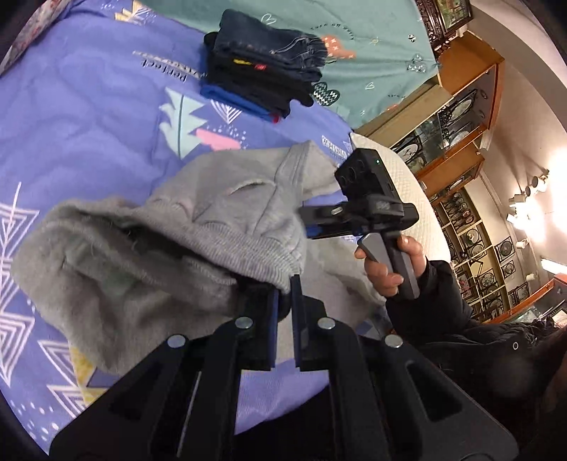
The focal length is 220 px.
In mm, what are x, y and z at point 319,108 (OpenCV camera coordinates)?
(135, -433, 715)

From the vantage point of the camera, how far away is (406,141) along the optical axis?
4.537ft

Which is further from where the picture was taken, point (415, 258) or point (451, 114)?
point (451, 114)

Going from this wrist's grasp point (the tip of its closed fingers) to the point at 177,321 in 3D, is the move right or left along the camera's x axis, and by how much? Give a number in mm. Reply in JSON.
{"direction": "left", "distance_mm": 87}

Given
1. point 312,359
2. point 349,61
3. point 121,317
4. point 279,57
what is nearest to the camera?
point 312,359

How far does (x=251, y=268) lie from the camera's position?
0.365 ft

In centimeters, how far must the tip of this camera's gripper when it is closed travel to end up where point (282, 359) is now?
11.9

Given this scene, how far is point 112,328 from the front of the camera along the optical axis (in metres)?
0.123

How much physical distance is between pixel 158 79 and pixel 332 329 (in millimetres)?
435

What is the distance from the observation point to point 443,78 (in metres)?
0.755

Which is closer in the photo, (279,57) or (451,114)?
(279,57)

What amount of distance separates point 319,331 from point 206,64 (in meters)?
0.478

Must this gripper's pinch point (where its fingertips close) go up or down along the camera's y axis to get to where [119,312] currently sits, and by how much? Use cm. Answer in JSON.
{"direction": "down", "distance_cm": 3.7}

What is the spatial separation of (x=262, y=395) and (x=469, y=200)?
4.713m

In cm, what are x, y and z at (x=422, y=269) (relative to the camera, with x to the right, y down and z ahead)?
(16.3, 5.1, 21.4)

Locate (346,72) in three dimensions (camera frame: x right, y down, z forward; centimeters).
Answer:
(25.0, -60.2, 67.7)

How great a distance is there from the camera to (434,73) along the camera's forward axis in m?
0.703

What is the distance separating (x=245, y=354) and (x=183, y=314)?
0.120m

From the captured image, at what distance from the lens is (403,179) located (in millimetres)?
815

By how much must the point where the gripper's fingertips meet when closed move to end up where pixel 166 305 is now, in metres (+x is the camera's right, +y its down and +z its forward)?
(-0.098, 0.032, 0.025)

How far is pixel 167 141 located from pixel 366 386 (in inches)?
13.06

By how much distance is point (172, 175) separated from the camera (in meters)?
0.249

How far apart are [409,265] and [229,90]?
0.429 metres

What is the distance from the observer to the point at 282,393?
0.175m

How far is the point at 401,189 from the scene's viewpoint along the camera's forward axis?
78.3 cm

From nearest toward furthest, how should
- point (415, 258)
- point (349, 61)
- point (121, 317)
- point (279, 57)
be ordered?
point (121, 317) → point (415, 258) → point (279, 57) → point (349, 61)

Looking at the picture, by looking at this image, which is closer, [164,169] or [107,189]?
[107,189]
